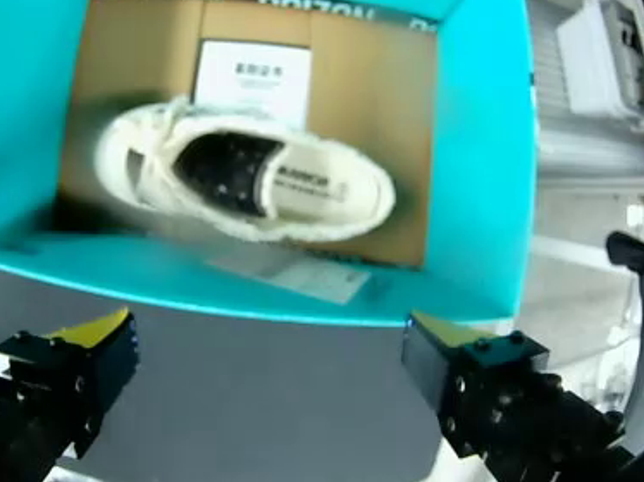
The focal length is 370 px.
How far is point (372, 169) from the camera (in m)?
0.291
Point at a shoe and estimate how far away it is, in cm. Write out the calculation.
Position in the image: (247, 174)
Edge pixels: (227, 233), (263, 118)
Apparent span = sqrt((263 - 227)^2 + (233 - 118)^2) = 121 px
Actual span: about 8.5 cm
Distance = focal length * actual span / apparent span = 370 * 8.5 / 121 = 26.0 cm
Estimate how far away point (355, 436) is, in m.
0.351
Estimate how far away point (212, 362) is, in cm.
34.8
